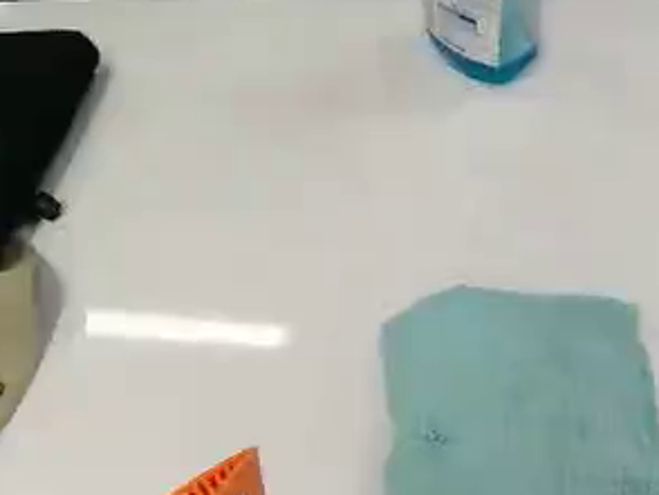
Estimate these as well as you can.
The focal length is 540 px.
With the white table @ (223, 187) as zero, what's the depth of pixel (294, 14)? Roughly is fine. Tell me briefly. Just about 111 mm.
With pixel (523, 86) as zero, what's the depth of pixel (162, 3)? Roughly is fine. Tell me briefly. Just about 175 mm.
With pixel (395, 256) as zero, what's the depth of pixel (142, 21)? Roughly is fine. Tell me briefly. Just about 234 mm.
